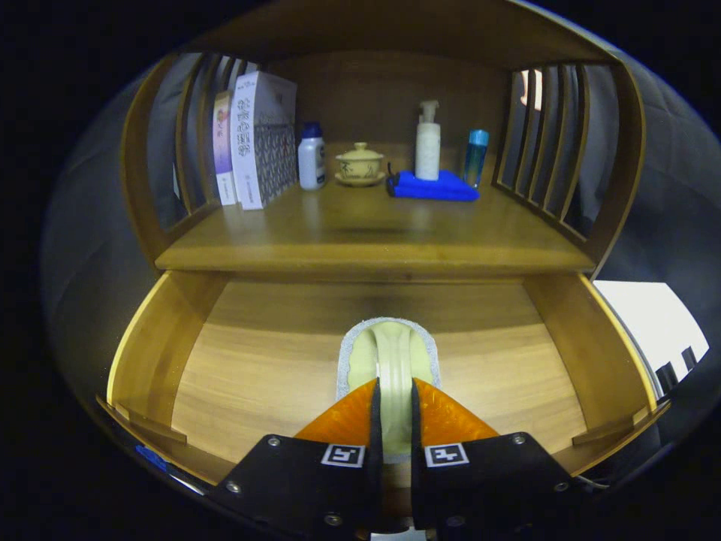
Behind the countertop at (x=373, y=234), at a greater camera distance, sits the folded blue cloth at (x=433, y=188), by 93 mm.
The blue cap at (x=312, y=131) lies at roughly 317 mm from the camera.
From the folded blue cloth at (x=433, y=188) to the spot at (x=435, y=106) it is 194 mm.
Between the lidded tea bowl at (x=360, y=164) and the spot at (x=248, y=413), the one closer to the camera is the spot at (x=248, y=413).
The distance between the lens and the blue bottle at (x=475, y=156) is 352 mm.
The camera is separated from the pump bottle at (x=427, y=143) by 358 mm.
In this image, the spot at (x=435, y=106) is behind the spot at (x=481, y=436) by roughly 261 mm.
